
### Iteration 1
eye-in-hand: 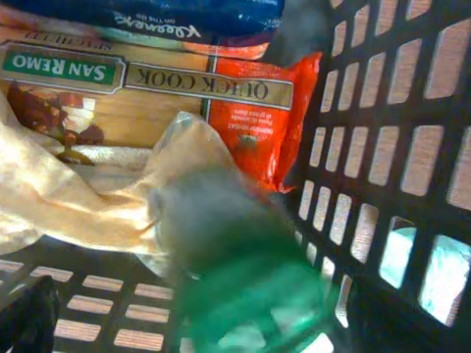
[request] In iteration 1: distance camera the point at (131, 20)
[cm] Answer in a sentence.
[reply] The estimated depth of the point at (131, 20) from the camera is 16.2 cm.

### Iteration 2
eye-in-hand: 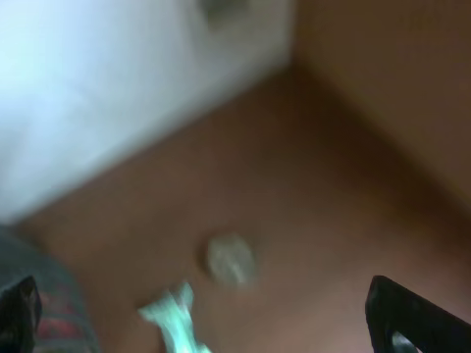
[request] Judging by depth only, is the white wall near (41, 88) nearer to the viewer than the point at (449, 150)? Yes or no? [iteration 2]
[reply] Yes
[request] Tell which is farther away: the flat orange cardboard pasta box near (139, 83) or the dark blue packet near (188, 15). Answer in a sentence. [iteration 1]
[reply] Of the two, the flat orange cardboard pasta box near (139, 83) and the dark blue packet near (188, 15), the farther is the flat orange cardboard pasta box.
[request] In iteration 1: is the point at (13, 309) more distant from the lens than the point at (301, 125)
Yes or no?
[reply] No
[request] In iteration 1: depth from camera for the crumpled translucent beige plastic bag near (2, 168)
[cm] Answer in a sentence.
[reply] The z-distance from the camera to the crumpled translucent beige plastic bag near (2, 168) is 16.4 cm.
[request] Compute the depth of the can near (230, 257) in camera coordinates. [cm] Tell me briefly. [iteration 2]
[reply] The depth of the can near (230, 257) is 50.6 cm.
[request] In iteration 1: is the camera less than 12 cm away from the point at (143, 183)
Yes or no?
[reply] No
